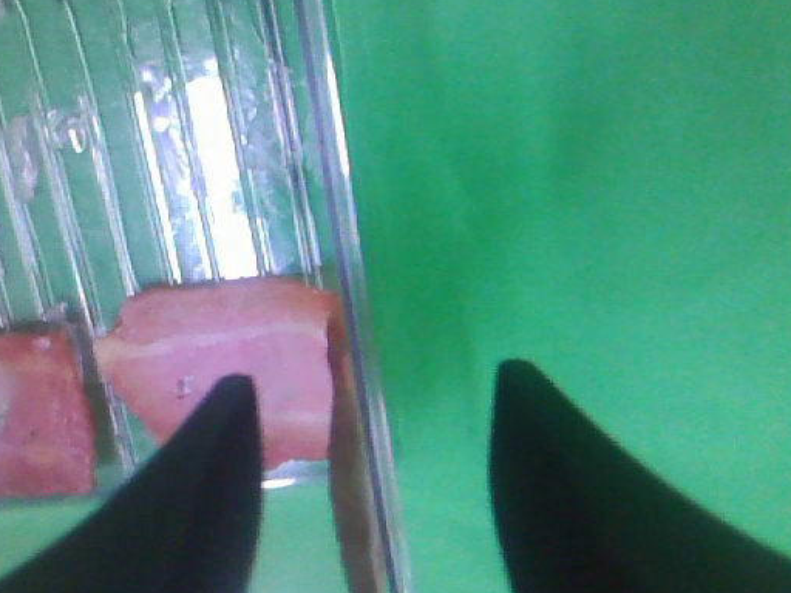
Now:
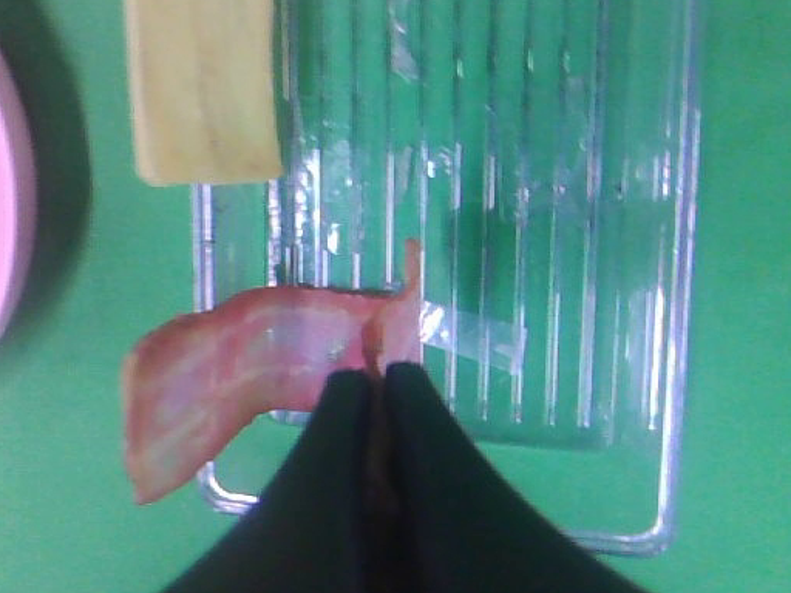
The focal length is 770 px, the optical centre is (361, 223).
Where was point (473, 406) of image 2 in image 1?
hidden
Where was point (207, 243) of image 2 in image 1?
out of view
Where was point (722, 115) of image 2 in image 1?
out of view
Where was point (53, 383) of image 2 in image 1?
out of view
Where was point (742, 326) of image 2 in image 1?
[527, 287]
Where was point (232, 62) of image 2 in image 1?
out of view
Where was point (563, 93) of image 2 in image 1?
out of view
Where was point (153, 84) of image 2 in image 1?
out of view
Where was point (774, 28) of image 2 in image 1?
out of view
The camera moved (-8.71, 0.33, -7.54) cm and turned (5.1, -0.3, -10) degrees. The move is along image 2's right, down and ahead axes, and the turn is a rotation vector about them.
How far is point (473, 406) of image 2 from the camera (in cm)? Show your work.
In image 1: hidden, so can't triangulate
Depth ≈ 26.3 cm
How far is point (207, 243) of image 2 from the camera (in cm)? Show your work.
In image 1: out of view, so can't triangulate
Depth ≈ 26.8 cm
